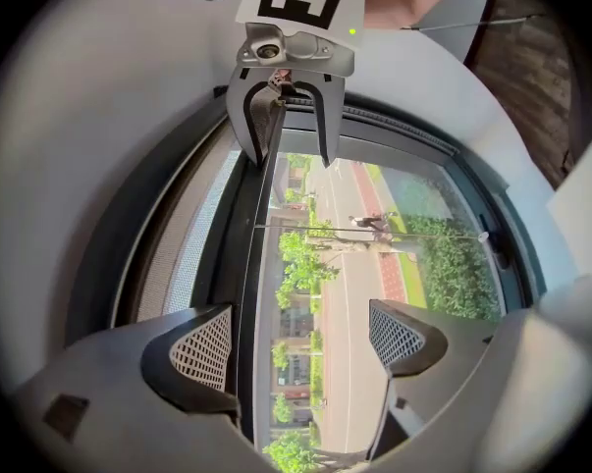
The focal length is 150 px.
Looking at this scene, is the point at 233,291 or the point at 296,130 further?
the point at 296,130

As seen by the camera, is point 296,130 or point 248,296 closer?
point 248,296

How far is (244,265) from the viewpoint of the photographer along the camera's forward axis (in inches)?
3.58

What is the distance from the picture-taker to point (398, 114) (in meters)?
0.309

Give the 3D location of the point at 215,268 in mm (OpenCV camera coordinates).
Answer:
(-51, 20, 87)

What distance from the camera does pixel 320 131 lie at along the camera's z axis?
11.8 cm

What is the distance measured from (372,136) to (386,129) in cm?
4.8

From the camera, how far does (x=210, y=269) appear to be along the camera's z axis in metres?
0.083

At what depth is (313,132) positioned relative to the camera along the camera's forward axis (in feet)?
1.157

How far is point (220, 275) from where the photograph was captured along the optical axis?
0.086 metres

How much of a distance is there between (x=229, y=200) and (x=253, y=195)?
19 millimetres

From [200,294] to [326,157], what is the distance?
149 millimetres

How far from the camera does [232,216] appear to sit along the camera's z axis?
10.1 centimetres

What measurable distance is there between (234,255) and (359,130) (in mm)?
446

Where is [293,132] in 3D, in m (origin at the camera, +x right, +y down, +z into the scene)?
(-0.009, -0.275, 0.345)

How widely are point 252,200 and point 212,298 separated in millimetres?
72

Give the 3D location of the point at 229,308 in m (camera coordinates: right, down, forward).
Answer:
(-0.036, 0.040, 0.073)

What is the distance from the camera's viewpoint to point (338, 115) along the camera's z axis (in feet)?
0.342

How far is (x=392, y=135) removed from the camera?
334 millimetres

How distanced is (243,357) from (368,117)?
51.0cm
